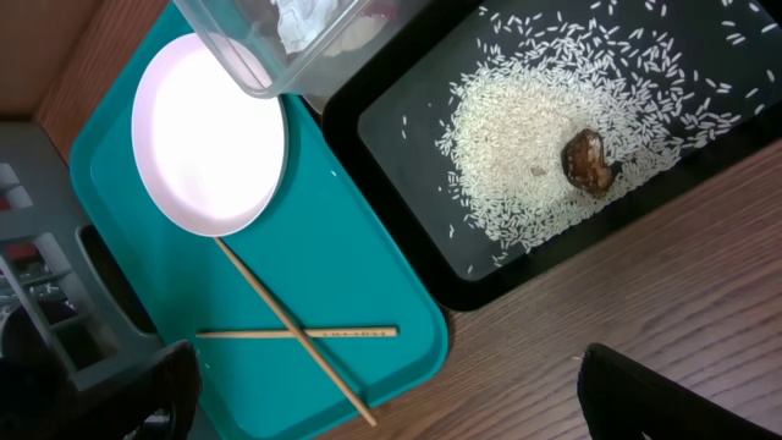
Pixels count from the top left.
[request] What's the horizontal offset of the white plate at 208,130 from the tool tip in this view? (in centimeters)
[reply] Left: 17.7cm
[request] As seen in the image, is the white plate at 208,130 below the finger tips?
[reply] No
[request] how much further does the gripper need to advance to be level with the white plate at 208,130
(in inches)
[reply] Approx. 12.4in
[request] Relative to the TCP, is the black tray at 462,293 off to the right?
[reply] Yes
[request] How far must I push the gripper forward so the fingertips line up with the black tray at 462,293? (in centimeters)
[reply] Approx. 18.6cm
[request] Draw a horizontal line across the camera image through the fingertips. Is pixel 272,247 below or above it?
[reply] Above
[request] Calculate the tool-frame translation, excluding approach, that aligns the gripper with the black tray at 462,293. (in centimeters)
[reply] Right: 5.7cm, then down: 11.1cm
